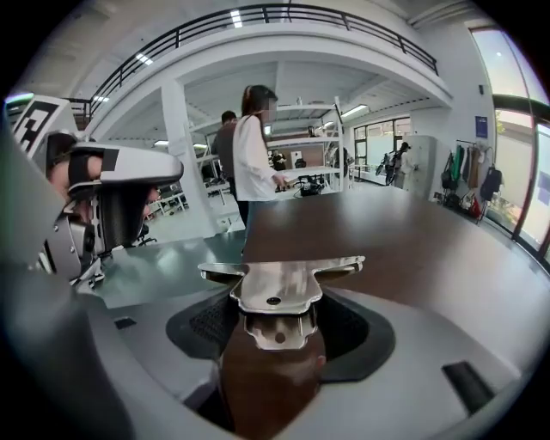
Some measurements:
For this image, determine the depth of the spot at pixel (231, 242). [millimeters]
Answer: 1805 mm
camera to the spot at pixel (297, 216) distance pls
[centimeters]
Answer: 43.6 cm
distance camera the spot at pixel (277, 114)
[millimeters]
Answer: 1431 mm
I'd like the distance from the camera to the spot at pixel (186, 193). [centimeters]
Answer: 166.2 cm
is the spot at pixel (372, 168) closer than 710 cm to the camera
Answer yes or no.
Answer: yes
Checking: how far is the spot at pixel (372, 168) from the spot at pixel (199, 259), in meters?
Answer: 6.765 m
